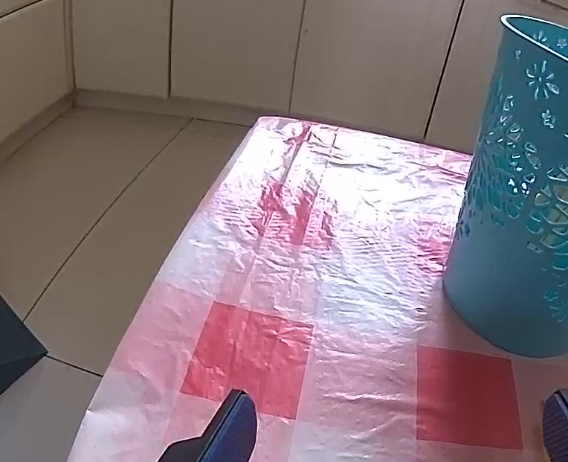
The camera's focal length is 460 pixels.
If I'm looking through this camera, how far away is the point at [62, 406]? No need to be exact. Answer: 626 mm
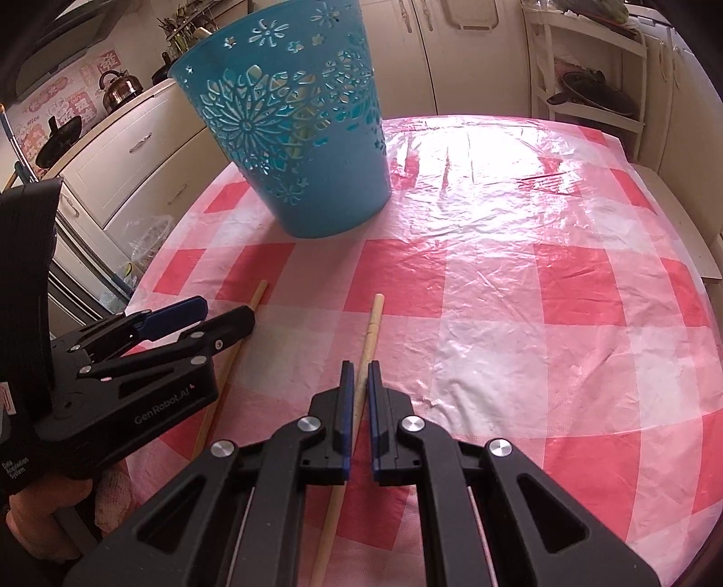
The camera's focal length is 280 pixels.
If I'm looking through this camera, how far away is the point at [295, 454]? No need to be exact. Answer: 65 mm
